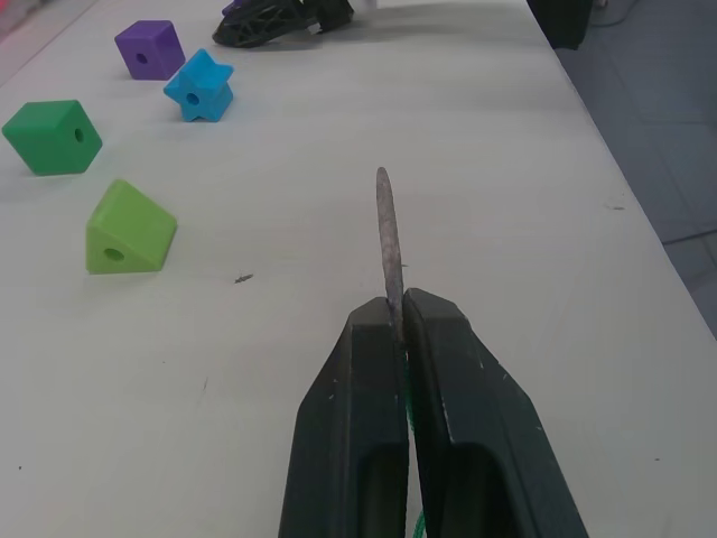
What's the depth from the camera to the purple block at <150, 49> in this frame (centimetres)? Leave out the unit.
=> 28.5
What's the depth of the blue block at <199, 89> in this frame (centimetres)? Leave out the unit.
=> 24.7
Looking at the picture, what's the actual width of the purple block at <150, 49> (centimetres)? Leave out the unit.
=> 3.8
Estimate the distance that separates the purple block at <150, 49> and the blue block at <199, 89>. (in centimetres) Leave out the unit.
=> 7.4
